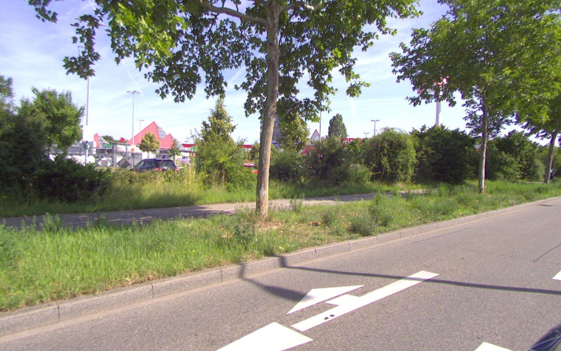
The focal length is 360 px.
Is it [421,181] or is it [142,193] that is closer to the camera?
[142,193]

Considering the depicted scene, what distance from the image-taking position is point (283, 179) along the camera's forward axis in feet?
62.4

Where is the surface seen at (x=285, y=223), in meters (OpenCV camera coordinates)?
(0.09, 0.99, 7.82)

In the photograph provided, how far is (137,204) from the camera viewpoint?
12.1 meters

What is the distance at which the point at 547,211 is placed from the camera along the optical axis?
46.3 feet

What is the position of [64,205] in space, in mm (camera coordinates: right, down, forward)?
(-6761, 918, 10743)

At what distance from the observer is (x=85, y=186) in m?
12.1

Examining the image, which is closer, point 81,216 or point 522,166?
point 81,216

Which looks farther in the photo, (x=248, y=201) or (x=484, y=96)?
(x=484, y=96)

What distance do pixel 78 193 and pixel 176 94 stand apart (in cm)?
485

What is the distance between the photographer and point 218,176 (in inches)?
653

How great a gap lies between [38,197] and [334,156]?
15.6 meters

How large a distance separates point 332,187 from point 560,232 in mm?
12208

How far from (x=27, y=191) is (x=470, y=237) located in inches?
488

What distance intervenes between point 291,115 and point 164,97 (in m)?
3.66

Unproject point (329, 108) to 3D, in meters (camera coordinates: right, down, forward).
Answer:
(1.33, -1.76, 10.03)

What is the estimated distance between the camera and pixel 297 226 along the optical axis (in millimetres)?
7807

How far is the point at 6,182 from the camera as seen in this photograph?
11.0 meters

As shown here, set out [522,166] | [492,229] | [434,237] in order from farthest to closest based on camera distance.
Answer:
[522,166], [492,229], [434,237]

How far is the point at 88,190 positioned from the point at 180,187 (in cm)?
359

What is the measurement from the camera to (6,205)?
10.0 meters

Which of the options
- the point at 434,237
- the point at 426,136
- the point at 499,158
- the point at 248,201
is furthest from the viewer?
the point at 499,158

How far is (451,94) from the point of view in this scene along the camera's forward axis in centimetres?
2091
